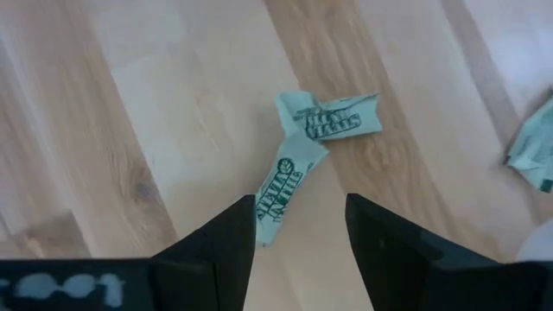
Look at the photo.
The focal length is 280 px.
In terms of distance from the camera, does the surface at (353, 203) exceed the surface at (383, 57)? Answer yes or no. no
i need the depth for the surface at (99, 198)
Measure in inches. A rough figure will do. roughly 5 in
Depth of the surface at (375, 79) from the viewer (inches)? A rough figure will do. roughly 6 in
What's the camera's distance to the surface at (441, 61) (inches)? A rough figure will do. roughly 6 in
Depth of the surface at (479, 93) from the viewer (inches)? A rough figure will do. roughly 6 in
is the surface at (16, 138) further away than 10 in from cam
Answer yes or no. no
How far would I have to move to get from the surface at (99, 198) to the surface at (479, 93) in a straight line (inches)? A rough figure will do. roughly 8 in
